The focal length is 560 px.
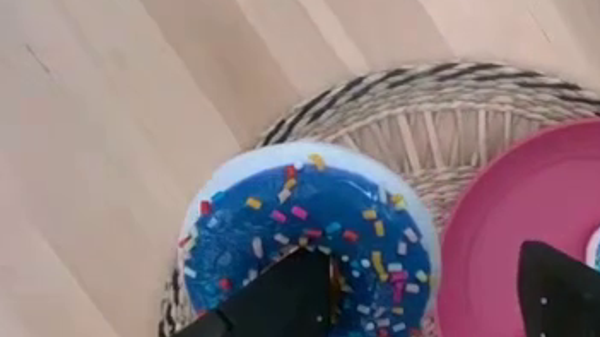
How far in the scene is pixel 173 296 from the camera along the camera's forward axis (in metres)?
0.362

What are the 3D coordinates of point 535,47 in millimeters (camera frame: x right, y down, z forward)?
(146, -75, 327)

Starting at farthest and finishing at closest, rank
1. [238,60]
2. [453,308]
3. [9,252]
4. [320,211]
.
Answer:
[9,252] > [238,60] > [453,308] > [320,211]

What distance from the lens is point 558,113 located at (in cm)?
32.2

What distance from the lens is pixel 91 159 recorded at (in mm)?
370

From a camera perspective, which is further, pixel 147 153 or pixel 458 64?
pixel 147 153

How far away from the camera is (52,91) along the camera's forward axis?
37.1 centimetres

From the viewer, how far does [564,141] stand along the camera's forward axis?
0.997ft

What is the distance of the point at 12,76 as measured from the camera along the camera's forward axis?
1.226 feet

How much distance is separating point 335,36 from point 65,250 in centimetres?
22.0

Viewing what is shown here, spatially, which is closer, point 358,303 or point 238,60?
point 358,303

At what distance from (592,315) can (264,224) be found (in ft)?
0.173

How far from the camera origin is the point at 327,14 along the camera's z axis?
0.344 meters

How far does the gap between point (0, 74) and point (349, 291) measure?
1.142 feet

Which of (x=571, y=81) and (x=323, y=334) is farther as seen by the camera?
(x=571, y=81)

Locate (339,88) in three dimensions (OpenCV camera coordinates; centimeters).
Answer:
(2.5, -4.9, 34.1)

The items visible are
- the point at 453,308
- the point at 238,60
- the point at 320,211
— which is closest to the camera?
the point at 320,211

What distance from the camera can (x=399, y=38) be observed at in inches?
13.32

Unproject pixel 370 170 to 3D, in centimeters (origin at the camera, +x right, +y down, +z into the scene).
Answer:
(1.2, 0.0, 8.8)

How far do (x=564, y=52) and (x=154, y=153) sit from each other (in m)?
0.264

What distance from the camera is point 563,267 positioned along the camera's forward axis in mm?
87

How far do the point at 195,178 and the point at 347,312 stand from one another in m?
0.272

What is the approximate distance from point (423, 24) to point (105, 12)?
0.647 ft
